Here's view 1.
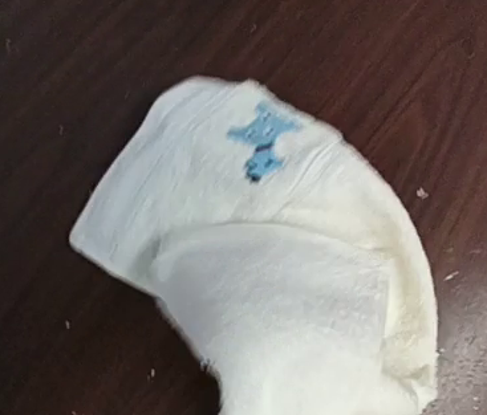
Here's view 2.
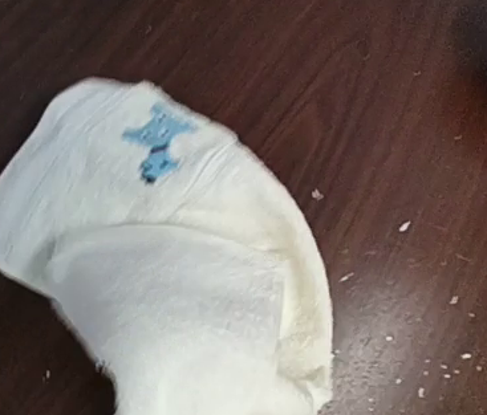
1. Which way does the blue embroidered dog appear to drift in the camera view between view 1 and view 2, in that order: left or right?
left
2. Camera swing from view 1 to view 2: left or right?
right
